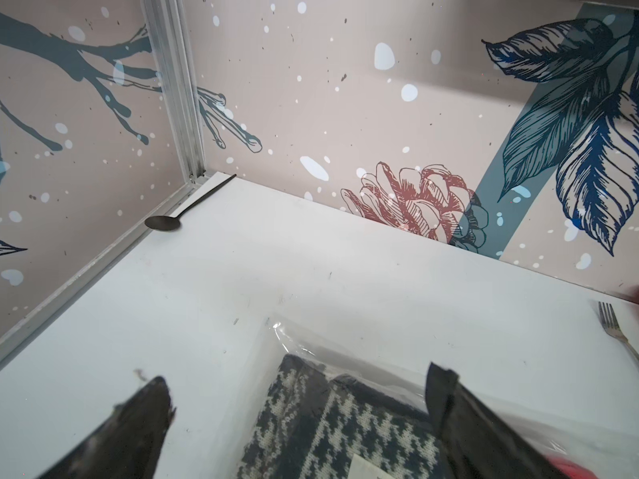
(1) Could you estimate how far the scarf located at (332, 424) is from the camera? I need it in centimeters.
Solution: 24.9 centimeters
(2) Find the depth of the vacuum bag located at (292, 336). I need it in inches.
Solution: 13.4 inches
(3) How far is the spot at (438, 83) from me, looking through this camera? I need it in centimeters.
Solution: 39.7 centimeters
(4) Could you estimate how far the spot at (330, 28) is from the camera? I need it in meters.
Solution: 0.388 meters
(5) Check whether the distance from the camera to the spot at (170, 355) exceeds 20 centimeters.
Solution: yes
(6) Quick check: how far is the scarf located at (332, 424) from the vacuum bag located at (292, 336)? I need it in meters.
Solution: 0.112 meters
